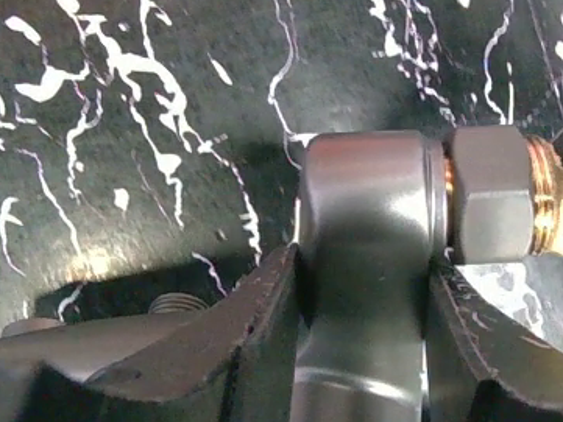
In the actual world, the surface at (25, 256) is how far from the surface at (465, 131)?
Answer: 6.8 inches.
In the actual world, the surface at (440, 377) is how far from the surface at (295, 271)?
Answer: 1.5 inches.
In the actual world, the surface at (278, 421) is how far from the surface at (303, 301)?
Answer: 1.1 inches.
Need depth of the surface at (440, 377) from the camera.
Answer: 4.5 inches.
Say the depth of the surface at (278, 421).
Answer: 4.5 inches.
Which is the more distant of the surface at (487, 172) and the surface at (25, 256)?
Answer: The surface at (25, 256).
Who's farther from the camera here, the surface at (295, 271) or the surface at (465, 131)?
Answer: The surface at (295, 271).
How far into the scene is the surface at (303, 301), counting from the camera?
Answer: 5.2 inches.
